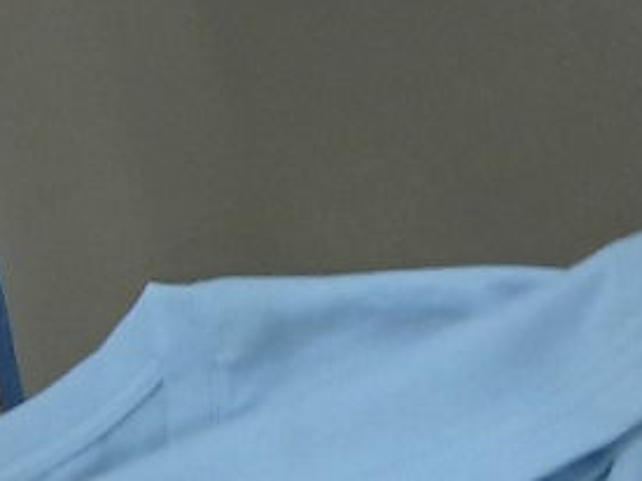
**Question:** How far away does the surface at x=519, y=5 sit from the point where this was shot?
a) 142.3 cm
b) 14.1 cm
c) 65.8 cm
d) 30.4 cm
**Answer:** d)

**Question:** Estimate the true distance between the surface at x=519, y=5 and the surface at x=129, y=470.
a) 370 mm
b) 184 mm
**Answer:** b)

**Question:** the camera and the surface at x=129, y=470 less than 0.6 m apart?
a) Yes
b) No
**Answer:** a)

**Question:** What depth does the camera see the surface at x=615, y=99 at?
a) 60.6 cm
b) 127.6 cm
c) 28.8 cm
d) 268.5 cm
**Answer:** c)

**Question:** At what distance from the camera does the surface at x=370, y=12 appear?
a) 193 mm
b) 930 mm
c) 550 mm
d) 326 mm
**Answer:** d)

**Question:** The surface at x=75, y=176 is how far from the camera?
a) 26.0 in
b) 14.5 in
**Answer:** b)

